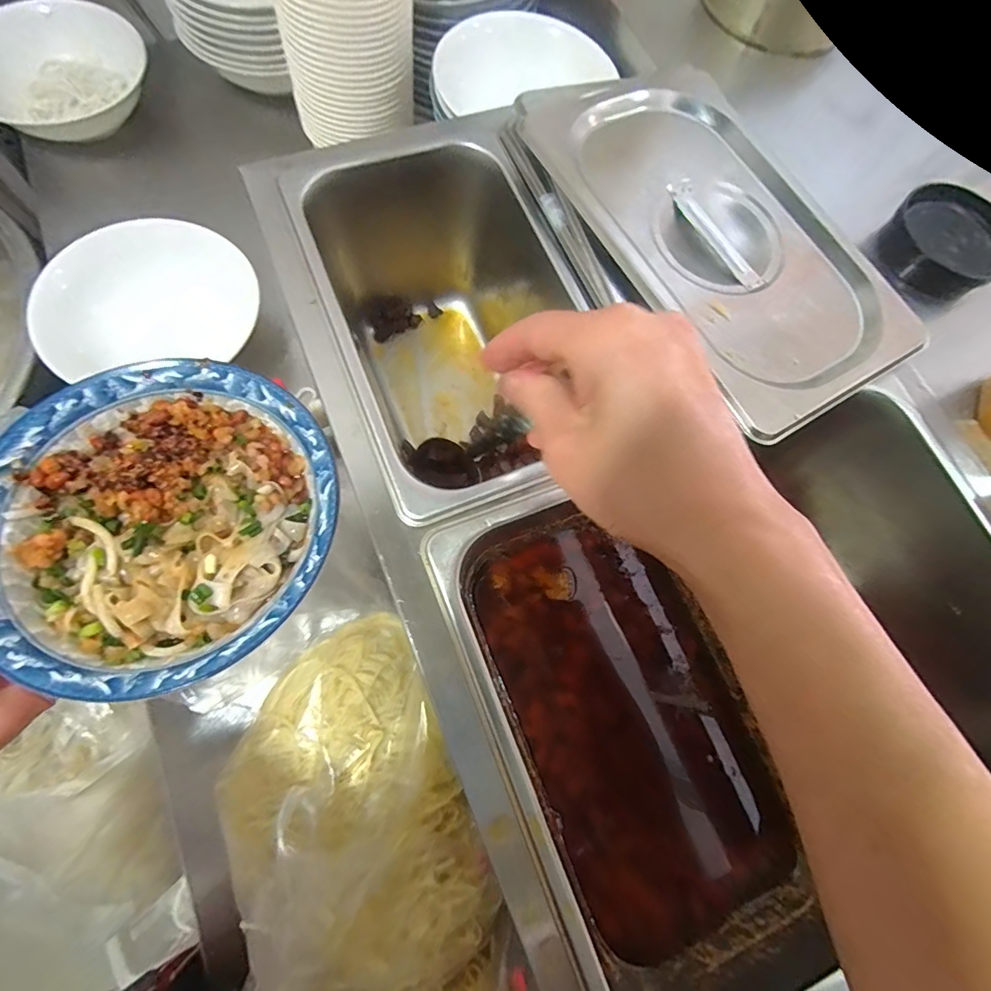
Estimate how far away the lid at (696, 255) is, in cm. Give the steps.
Opposite edges: (526, 95), (812, 421)
True span ≈ 27.7 cm
Span in the image = √((812 - 526)² + (421 - 95)²) = 434 px
Focal length ≈ 500 px
Depth = focal length · true span / span in the image = 500 · 27.7 / 434 = 31.9 cm
